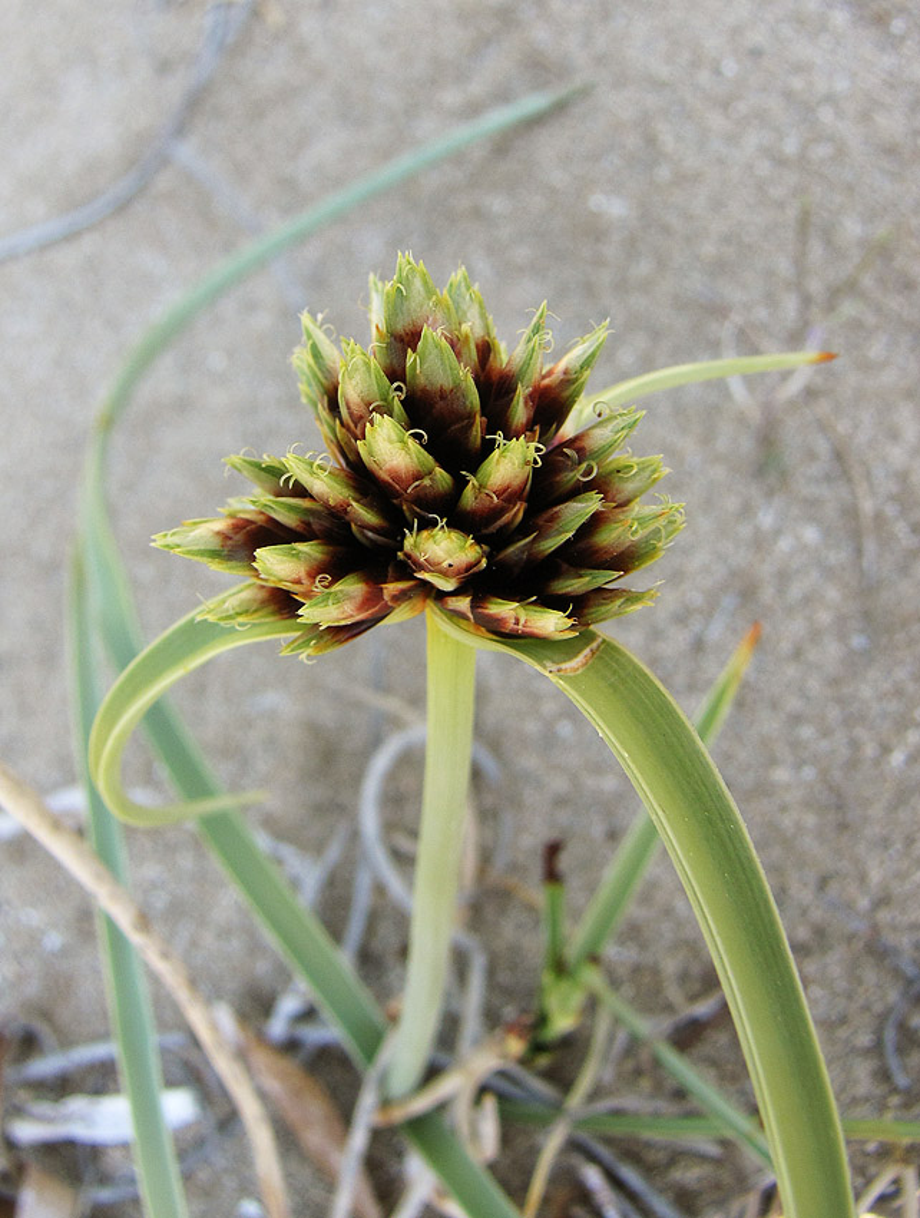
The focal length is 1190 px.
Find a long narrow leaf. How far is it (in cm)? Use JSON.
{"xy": [270, 884], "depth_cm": 10.0}
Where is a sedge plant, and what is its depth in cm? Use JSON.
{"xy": [505, 579], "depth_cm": 6.9}
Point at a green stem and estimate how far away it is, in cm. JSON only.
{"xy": [436, 850], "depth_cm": 8.3}
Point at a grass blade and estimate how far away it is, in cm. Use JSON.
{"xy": [644, 826], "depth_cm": 10.1}
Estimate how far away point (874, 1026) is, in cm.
10.4
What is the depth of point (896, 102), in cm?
13.7
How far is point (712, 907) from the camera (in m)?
0.063
